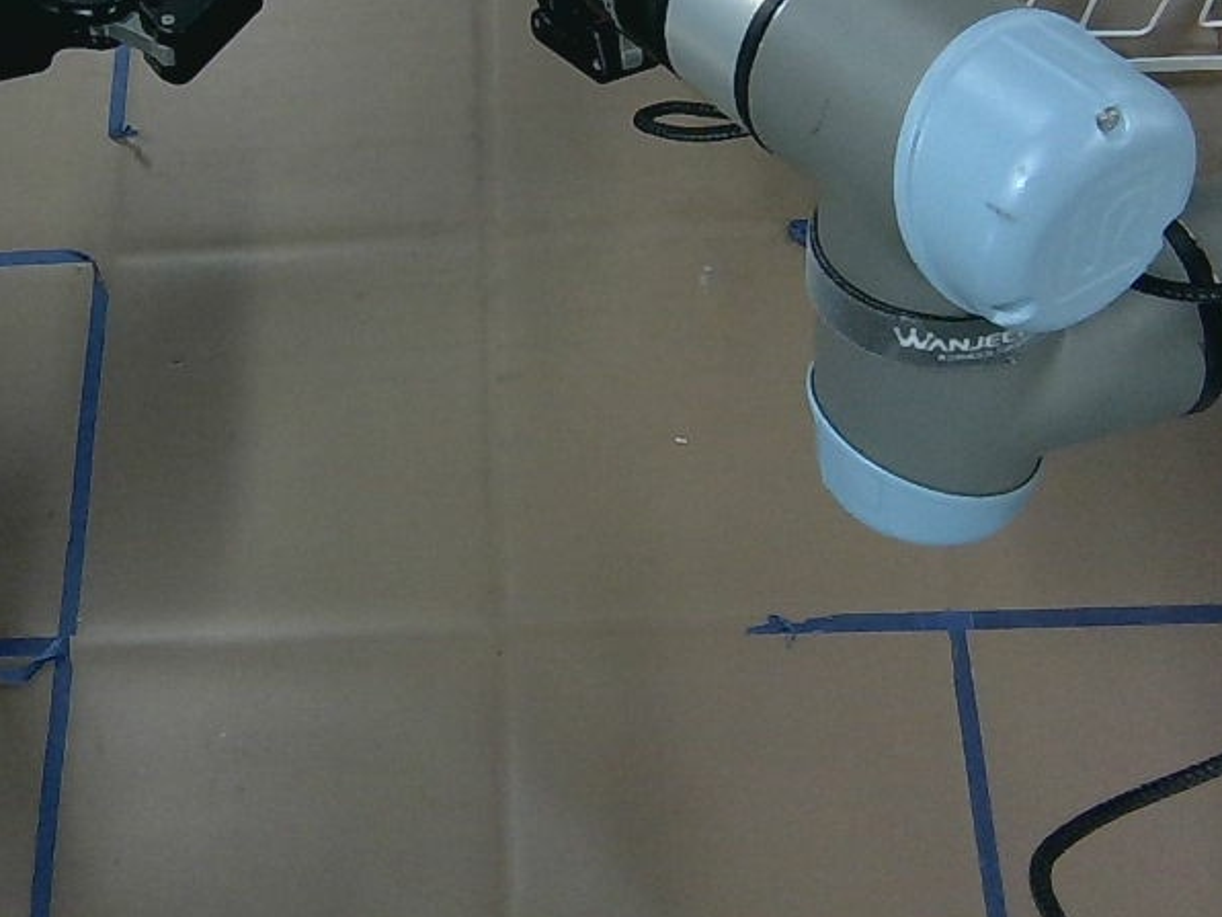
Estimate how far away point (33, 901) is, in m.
0.743
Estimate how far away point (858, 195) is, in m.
0.399
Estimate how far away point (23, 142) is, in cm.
93.7
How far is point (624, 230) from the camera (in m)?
0.880
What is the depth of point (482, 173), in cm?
90.5
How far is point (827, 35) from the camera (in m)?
0.404
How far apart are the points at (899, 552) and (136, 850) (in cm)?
44.1
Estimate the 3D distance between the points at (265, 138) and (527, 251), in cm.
18.8
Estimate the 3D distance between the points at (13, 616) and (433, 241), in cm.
32.7
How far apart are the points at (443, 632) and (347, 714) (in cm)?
6.7
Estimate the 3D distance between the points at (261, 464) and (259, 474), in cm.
0.6
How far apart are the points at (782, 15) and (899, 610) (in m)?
0.469
